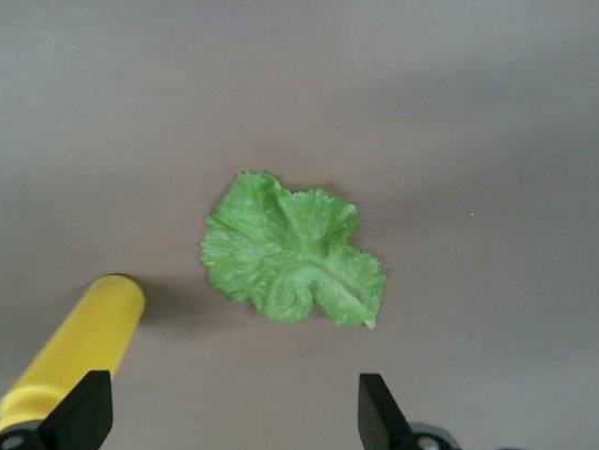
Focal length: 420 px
pointing at the lettuce leaf: required horizontal and vertical move
A rough figure will do.
right by 0.02 m, up by 0.02 m
